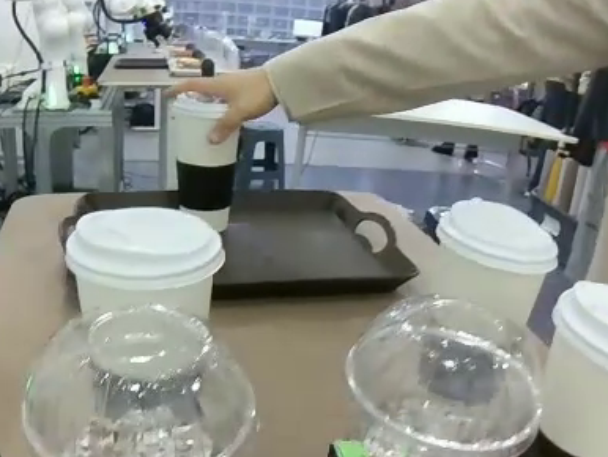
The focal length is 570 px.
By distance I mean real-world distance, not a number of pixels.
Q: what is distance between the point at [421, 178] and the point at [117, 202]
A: 3956 millimeters
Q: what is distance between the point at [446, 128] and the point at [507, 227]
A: 1739 millimeters
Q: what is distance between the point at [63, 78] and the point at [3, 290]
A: 1838 millimeters
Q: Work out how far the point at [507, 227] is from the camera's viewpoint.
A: 386 millimeters
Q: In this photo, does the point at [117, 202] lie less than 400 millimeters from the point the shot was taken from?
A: no
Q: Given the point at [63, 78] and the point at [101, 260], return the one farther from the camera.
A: the point at [63, 78]
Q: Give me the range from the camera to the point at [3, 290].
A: 539 millimeters
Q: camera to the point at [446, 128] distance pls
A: 2041 millimeters
